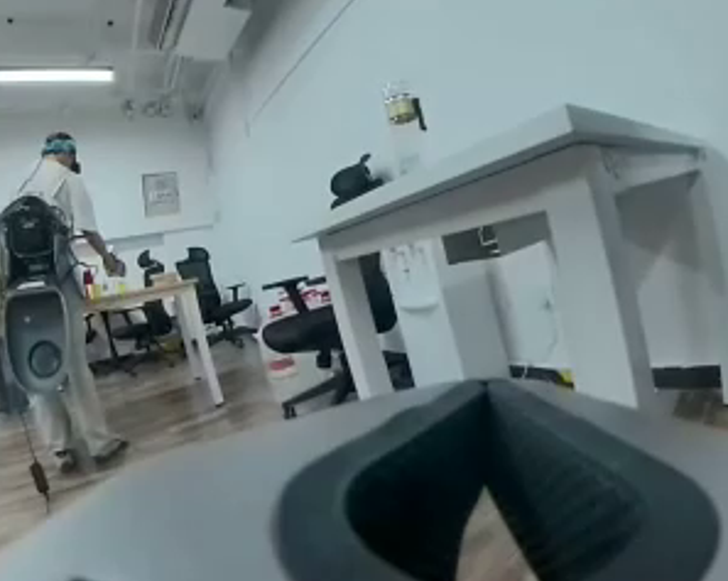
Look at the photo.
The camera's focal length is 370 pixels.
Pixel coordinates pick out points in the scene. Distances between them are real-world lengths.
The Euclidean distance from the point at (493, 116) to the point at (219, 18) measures 275.4 cm.
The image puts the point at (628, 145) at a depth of 30.5 cm.
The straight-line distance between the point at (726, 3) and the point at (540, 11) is 62.6 cm.
